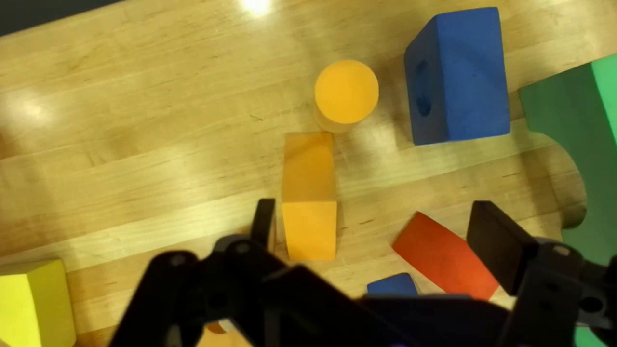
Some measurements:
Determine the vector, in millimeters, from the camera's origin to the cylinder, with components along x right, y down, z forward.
23, -47, 208
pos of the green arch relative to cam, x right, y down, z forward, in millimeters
172, -31, 229
